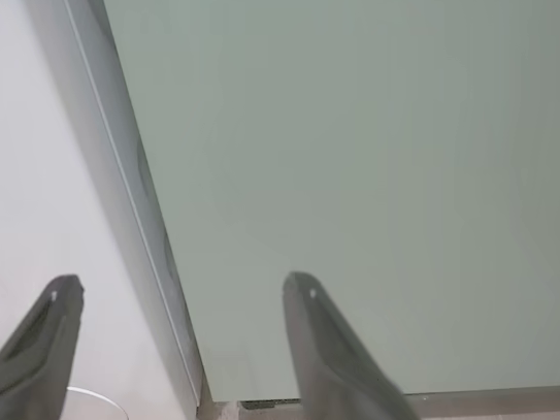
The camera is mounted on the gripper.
1. Tell me how far into the scene the surface at (x=529, y=211) sits, measured from the camera. No need to be exact.
The surface at (x=529, y=211) sits about 37 cm away.
2. What distance is the surface at (x=208, y=231) from the camera at? No need to be exact.
I'd estimate 35 cm.
3. does the surface at (x=301, y=161) sit further than 15 cm away from the lens
yes
4. between the surface at (x=488, y=189) and the surface at (x=357, y=51) which is further from camera
The surface at (x=488, y=189) is farther.
5. Need to know the nearer one: the surface at (x=191, y=358) or the surface at (x=112, y=55).
The surface at (x=112, y=55) is nearer the lens.
